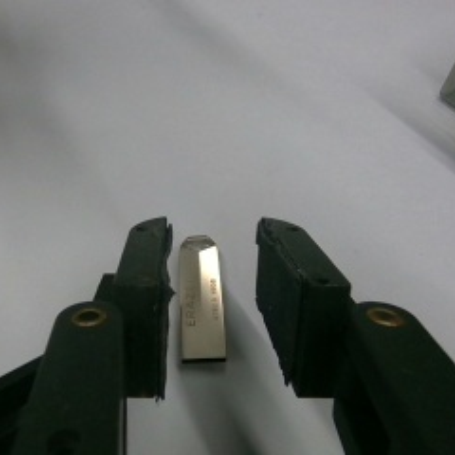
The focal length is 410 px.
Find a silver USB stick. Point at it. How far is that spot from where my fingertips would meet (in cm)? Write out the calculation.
Where the fingertips would meet: at (212, 251), depth ≈ 11.2 cm
Silver USB stick: at (201, 300), depth ≈ 11.9 cm
Ahead = object depth - fingertip depth = 11.9 - 11.2 = 0.7 cm
Right of the fingertips ≈ -0.2 cm
Down from the fingertips ≈ 1.5 cm
Straight-line distance = √(ahead² + right² + down²) = √(0.7² + (-0.2)² + 1.5²) = 1.7 cm
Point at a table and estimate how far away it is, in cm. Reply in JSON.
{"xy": [63, 143], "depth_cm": 16.4}
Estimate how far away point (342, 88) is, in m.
0.17
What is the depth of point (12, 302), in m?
0.13
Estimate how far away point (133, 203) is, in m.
0.14
